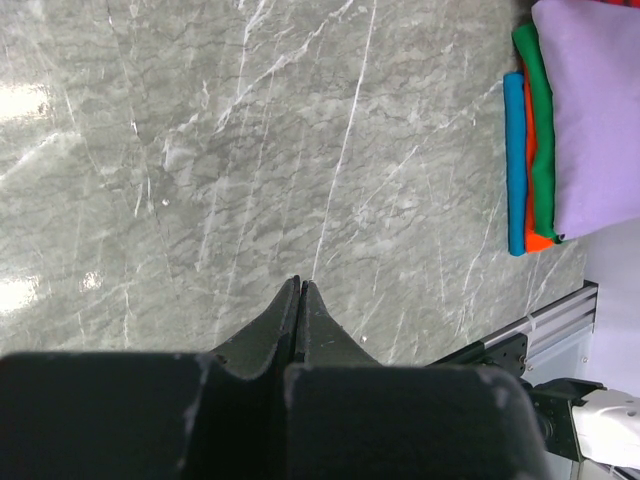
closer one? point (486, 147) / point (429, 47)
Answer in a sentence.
Between point (486, 147) and point (429, 47), the lens is nearest to point (429, 47).
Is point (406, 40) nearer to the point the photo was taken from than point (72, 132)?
no
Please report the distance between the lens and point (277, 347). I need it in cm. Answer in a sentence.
Measured from the camera, point (277, 347) is 8.4 cm away.
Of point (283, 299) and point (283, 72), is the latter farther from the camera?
yes
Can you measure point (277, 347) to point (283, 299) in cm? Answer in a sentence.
From point (277, 347) to point (283, 299) it is 3.8 cm.
